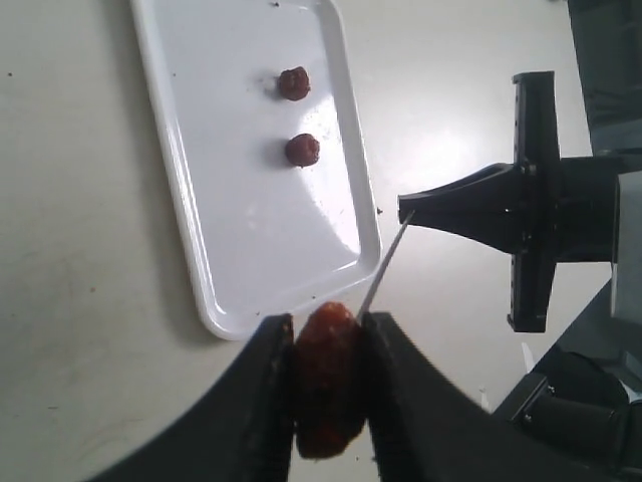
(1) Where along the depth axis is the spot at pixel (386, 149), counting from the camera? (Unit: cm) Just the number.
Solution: 49.1
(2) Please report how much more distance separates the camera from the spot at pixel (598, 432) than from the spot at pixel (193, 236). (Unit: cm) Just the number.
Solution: 20.6
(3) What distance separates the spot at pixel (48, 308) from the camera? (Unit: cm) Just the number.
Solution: 27.2
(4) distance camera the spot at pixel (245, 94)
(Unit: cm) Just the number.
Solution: 37.2
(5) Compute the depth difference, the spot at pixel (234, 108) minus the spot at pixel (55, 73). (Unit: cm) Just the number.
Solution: 8.1
